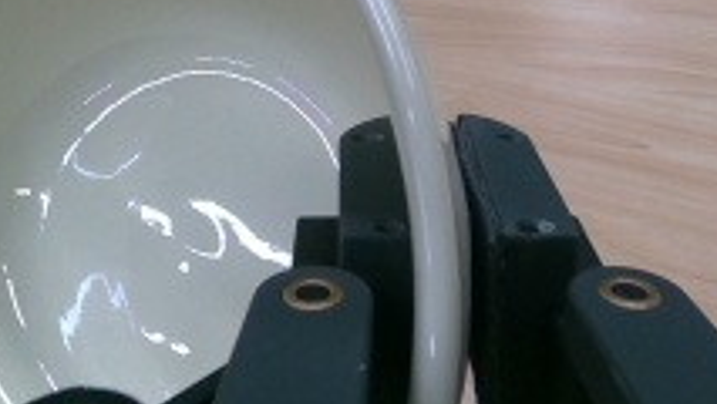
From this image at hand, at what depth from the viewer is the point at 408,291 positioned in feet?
0.257

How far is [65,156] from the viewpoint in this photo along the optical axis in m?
0.173

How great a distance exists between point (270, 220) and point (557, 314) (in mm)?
91

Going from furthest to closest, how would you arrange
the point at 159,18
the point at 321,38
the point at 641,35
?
1. the point at 641,35
2. the point at 159,18
3. the point at 321,38

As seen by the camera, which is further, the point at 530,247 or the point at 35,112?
the point at 35,112

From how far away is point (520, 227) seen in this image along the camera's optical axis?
0.250ft

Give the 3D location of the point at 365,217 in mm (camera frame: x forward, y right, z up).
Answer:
(81, 1, -2)

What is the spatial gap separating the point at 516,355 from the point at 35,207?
0.136m

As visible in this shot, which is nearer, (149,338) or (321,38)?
(321,38)

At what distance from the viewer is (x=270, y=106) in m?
0.159

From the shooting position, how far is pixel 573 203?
0.333 metres

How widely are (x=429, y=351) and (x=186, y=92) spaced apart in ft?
0.355

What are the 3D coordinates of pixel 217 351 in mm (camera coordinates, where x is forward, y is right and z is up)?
(160, -30, -31)

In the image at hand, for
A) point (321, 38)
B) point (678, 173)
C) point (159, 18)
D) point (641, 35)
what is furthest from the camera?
point (641, 35)

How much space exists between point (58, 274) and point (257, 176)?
0.055 m

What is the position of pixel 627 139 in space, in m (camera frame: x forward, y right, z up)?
(0.358, 0.133, 0.031)

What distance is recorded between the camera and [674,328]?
0.066 metres

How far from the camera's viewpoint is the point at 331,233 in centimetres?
8.8

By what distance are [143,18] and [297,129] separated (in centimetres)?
4.5

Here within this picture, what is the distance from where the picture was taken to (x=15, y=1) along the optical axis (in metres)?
0.163

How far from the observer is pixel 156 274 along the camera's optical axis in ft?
0.547

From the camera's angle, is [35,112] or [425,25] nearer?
[35,112]

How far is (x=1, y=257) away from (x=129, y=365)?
1.63 inches
